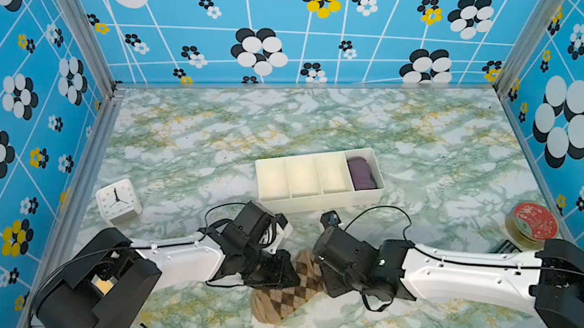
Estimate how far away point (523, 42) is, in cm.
110.8
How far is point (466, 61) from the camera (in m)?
1.198
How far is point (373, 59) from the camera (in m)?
1.195
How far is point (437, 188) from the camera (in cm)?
100.9
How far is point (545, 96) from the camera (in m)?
1.069
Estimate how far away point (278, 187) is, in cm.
100.0
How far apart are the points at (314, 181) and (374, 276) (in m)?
0.426
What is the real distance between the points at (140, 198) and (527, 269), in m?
0.810
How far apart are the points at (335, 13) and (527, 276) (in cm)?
78.1
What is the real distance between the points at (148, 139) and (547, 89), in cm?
105.6
